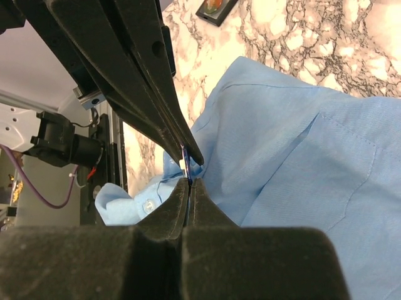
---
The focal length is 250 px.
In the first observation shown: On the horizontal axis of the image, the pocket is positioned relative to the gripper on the right.
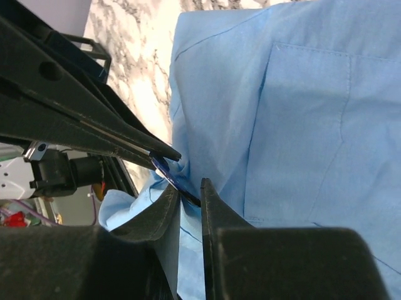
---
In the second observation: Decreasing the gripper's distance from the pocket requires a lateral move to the right.
